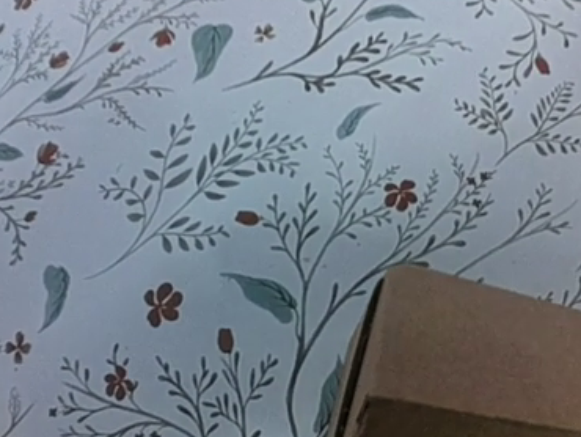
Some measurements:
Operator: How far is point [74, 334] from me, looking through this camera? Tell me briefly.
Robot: Roughly 0.204m.
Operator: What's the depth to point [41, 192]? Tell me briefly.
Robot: 0.227m or so.
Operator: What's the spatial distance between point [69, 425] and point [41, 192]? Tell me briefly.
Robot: roughly 0.102m
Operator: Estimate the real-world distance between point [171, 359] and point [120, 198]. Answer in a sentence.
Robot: It's about 0.072m.
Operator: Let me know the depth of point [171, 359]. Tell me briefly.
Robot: Around 0.199m.
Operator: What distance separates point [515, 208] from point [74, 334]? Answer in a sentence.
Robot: My estimate is 0.190m.
